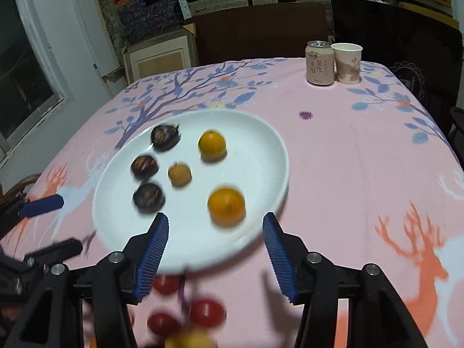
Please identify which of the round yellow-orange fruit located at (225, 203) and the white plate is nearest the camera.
the round yellow-orange fruit

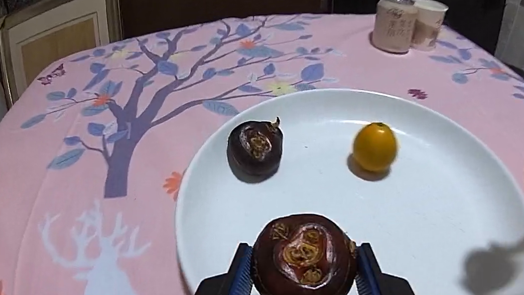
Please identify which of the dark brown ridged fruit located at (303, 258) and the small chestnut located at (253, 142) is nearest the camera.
the dark brown ridged fruit

